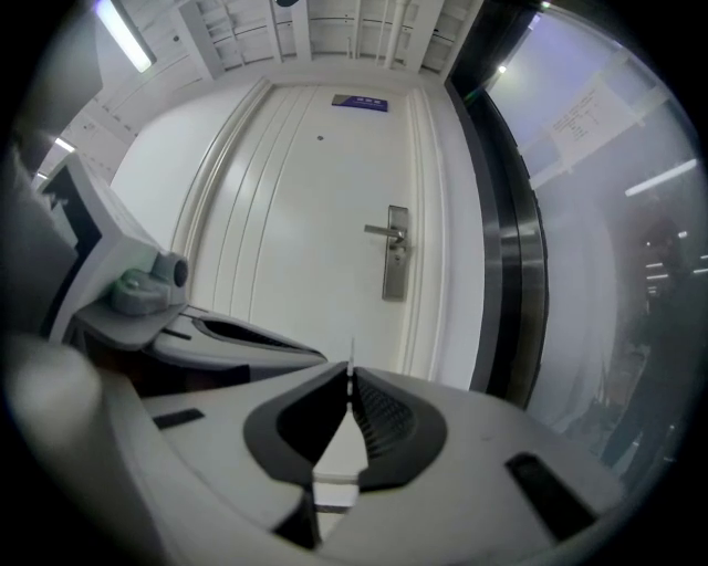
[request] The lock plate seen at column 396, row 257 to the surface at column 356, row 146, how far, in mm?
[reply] I'd say 492 mm.
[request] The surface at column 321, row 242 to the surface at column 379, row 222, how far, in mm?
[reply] I'd say 211 mm.
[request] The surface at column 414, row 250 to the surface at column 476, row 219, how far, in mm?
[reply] I'd say 318 mm.
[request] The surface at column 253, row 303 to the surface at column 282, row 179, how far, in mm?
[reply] I'd say 462 mm.
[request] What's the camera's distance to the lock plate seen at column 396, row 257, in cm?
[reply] Estimated at 53.2 cm.
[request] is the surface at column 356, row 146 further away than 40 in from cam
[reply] No
